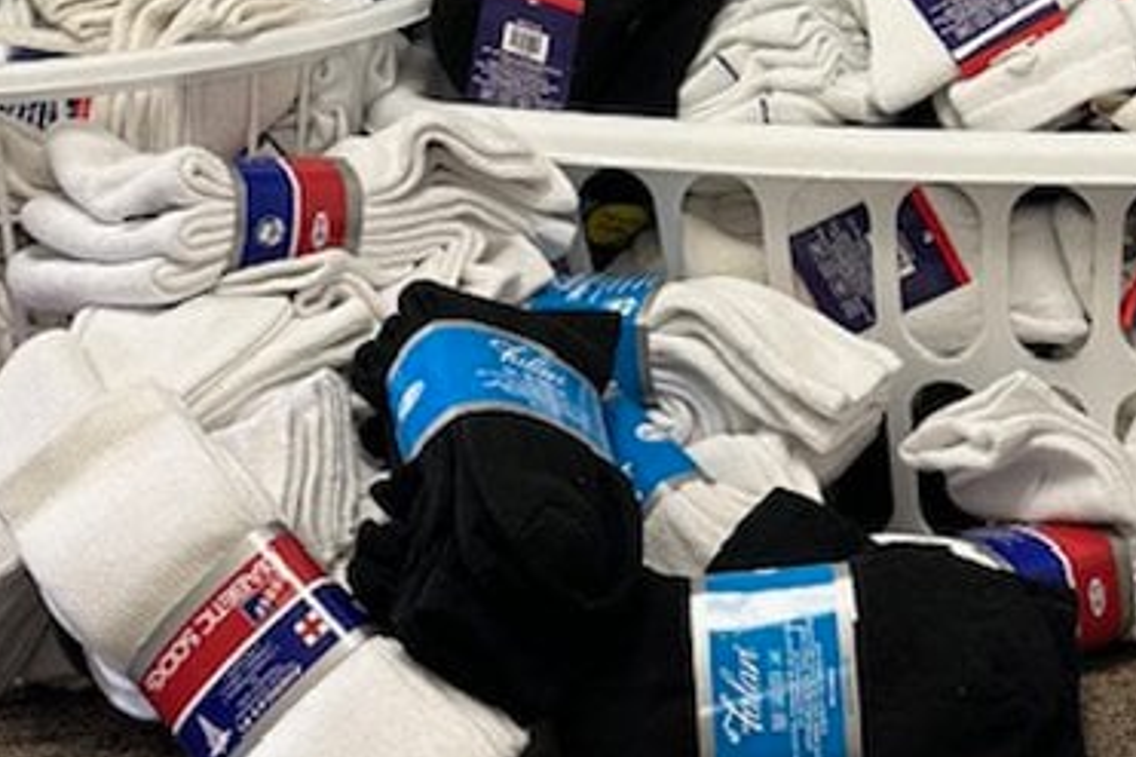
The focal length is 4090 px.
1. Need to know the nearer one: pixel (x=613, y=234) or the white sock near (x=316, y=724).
the white sock near (x=316, y=724)
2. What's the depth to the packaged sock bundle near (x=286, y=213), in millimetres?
1821 millimetres
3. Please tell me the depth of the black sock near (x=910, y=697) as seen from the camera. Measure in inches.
65.4 inches
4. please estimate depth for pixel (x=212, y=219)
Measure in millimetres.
1801 millimetres
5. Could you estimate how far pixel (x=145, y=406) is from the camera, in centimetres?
171.5 centimetres
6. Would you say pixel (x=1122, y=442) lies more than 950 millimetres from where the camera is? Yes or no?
yes
